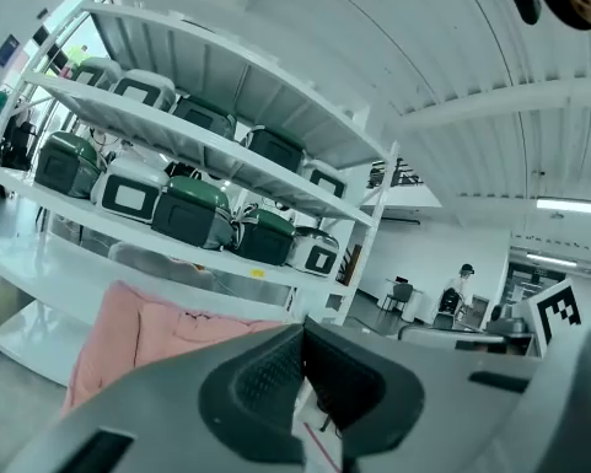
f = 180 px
**Question:** Would the spot at (208, 251) be farther from the viewpoint than the spot at (383, 154)? True or false?
**Answer:** False.

**Question:** What is the depth value of the spot at (434, 246) (metres)?
**Answer:** 3.49 meters.

**Question:** Is the spot at (337, 227) further away from the camera than the spot at (398, 323)? True or false?
**Answer:** False.

**Question:** As seen in the photo, which lies farther from the camera: the spot at (337, 235) or the spot at (307, 168)?
**Answer:** The spot at (337, 235).

**Question:** what is distance between the spot at (383, 154) and the spot at (307, 168)
I need it in metres.
**Answer:** 0.47 meters.

**Question:** The spot at (208, 251) is how far from the spot at (398, 323) (metres)?
**Answer:** 3.77 meters.

